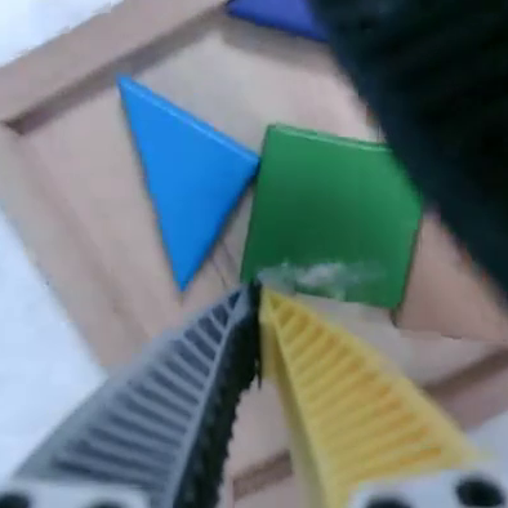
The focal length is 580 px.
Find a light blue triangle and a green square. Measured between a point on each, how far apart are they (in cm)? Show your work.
Light blue triangle: at (187, 177), depth ≈ 12.9 cm
Green square: at (333, 219), depth ≈ 13.1 cm
Offset across the image ≈ 3.4 cm
Depth offset = 13.1 - 12.9 = 0.2 cm
Distance = sqrt(offset across the image^2 + depth offset^2) = sqrt(3.4^2 + 0.2^2) = 3.4 cm
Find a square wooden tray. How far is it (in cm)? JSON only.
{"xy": [12, 111], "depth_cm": 12.4}
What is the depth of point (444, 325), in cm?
13.6
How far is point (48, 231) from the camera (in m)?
0.132
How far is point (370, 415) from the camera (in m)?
0.088
